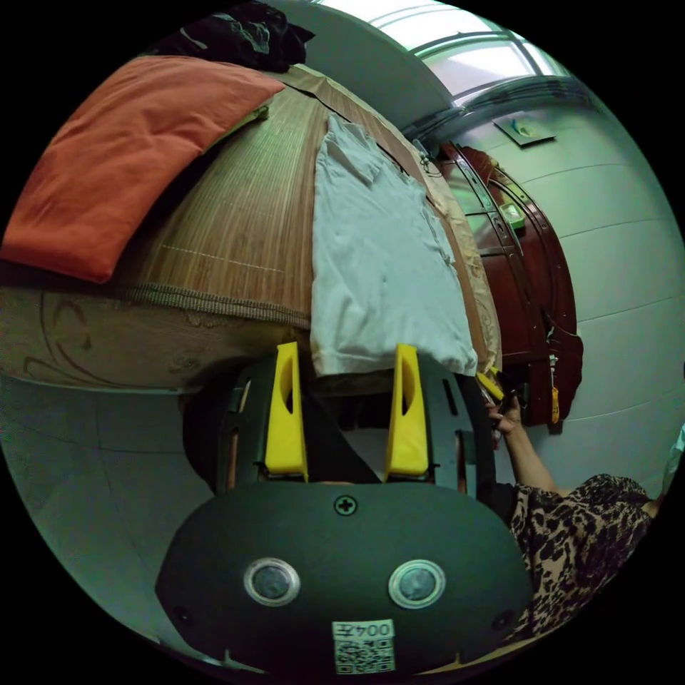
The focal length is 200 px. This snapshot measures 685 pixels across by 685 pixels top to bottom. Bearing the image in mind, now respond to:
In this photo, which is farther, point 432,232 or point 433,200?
point 433,200

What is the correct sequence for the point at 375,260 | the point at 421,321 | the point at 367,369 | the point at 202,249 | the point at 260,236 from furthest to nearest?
the point at 421,321 > the point at 375,260 > the point at 367,369 > the point at 260,236 > the point at 202,249

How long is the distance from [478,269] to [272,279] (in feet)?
4.331

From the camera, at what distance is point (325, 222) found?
0.264 metres

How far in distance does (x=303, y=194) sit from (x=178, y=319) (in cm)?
24.7

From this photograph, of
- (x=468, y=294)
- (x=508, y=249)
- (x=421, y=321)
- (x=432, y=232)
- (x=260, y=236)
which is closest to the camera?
(x=260, y=236)

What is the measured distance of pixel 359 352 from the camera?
0.265 metres

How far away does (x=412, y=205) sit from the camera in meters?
0.593

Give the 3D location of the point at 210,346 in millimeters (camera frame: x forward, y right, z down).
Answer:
(168, -128, -2)

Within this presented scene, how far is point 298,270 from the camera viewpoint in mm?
219

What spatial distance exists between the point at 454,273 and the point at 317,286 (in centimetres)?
73.8

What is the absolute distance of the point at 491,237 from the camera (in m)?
1.073

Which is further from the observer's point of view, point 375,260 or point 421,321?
point 421,321

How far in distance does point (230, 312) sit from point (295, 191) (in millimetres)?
213

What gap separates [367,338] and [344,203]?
0.259 m

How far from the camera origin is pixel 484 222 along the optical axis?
1.103m

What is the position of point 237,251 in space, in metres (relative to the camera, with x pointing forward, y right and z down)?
(0.174, -0.107, -0.098)

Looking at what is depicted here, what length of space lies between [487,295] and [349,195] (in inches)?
43.15

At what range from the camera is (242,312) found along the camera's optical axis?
168 mm

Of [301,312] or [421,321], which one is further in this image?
[421,321]

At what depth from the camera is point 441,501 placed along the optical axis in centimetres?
4.5

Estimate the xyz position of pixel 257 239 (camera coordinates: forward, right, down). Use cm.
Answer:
(19.0, -9.4, -12.0)

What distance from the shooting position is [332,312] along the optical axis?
227 mm
